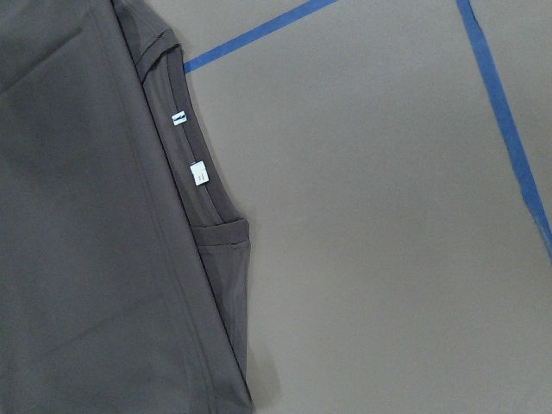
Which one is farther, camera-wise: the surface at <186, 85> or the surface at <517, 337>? surface at <186, 85>
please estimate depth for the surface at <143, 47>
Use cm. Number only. 36.5
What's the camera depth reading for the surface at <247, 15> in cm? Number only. 33.4
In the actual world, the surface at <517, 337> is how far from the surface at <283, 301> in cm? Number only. 16.8
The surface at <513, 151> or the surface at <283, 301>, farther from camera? surface at <283, 301>
